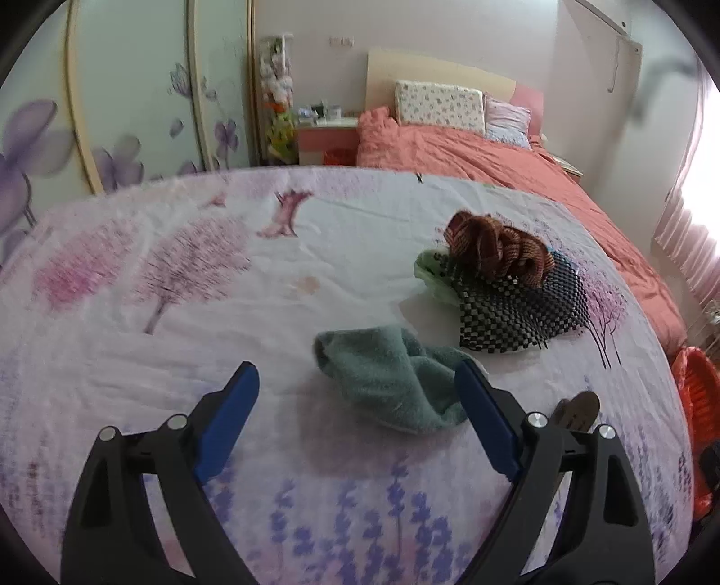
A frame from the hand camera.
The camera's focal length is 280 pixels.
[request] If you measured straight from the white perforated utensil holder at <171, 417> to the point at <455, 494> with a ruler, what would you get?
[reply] No white perforated utensil holder in this image
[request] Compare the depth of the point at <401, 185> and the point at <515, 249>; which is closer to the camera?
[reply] The point at <515, 249>
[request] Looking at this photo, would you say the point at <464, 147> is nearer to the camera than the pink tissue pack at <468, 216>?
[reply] Not in view
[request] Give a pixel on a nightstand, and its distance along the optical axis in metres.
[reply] <328, 139>, 1.635m
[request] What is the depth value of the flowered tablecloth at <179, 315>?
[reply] 0.173m
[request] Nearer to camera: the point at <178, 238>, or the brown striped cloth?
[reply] The brown striped cloth
